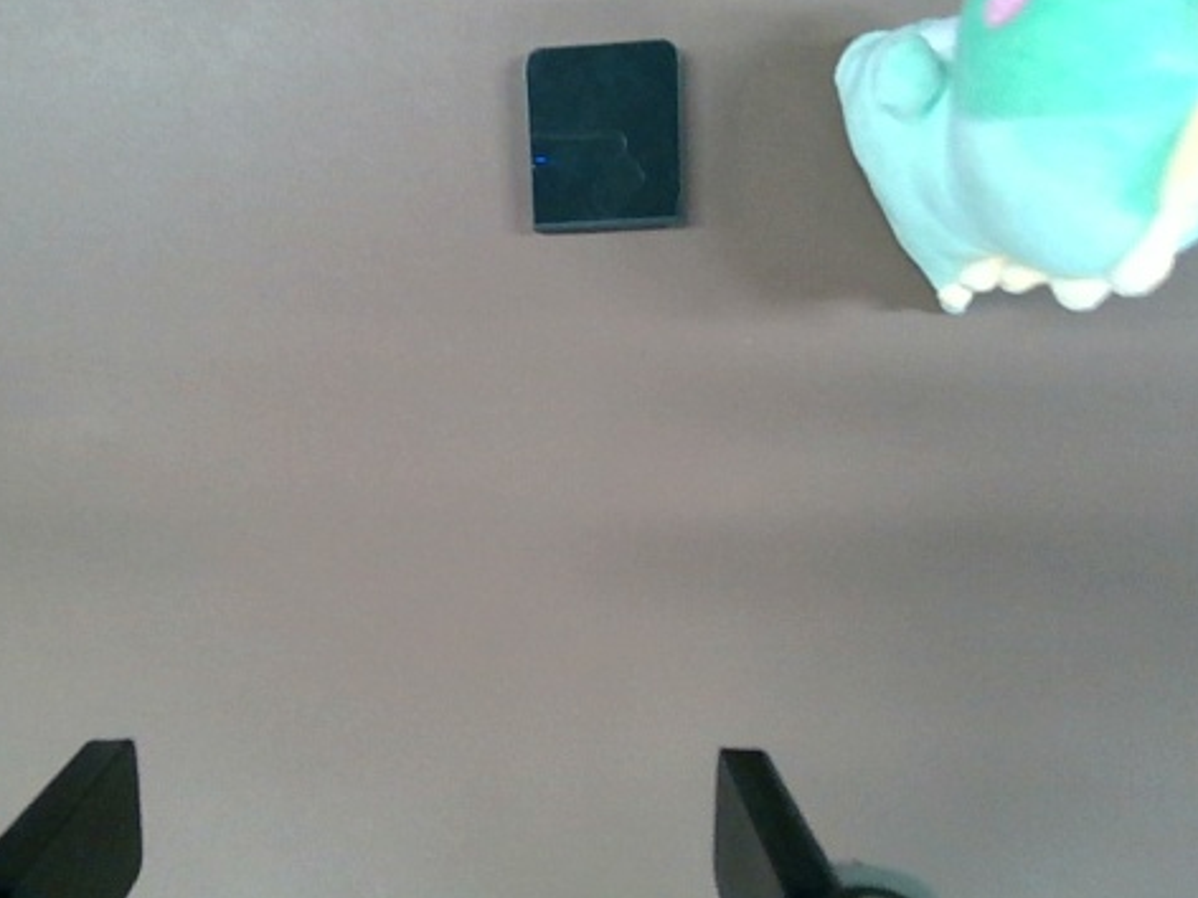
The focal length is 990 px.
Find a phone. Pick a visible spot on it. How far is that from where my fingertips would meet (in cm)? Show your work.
Where the fingertips would meet: pixel (436, 772), depth ≈ 16.4 cm
Phone: pixel (600, 135), depth ≈ 46.4 cm
Forward = object depth - fingertip depth = 46.4 - 16.4 = 30.0 cm
Right of the fingertips ≈ 5.8 cm
Down from the fingertips ≈ -19.2 cm
Straight-line distance = sqrt(forward^2 + right^2 + down^2) = sqrt(30.0^2 + 5.8^2 + (-19.2)^2) = 36.1 cm
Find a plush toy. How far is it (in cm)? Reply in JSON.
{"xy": [1090, 82], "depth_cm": 29.7}
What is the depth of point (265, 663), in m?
0.554
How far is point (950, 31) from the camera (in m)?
0.361
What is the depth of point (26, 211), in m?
0.501
